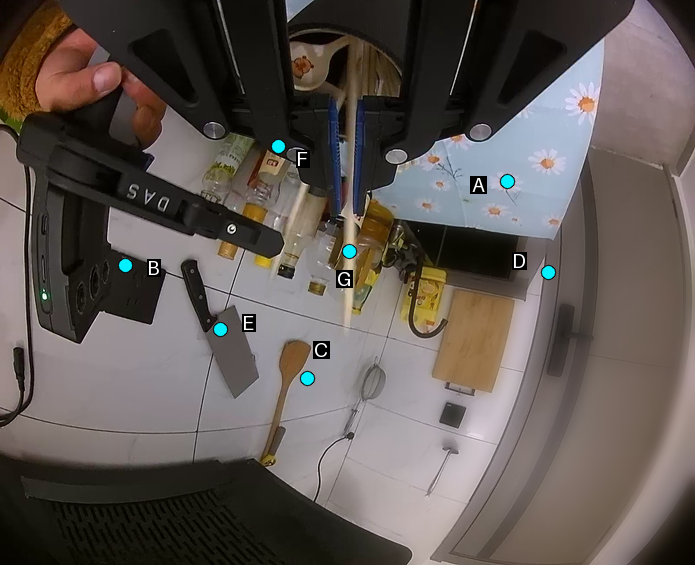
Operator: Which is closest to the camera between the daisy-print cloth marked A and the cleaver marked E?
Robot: the daisy-print cloth
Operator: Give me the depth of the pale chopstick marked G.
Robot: approximately 5.4 inches
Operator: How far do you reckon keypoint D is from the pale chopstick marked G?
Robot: approximately 43.0 inches
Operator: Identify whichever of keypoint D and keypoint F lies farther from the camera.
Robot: keypoint D
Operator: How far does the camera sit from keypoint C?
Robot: approximately 27.5 inches
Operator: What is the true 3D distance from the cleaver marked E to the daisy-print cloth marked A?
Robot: approximately 22.3 inches
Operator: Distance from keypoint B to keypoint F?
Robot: approximately 14.2 inches
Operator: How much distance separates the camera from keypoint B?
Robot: approximately 11.3 inches
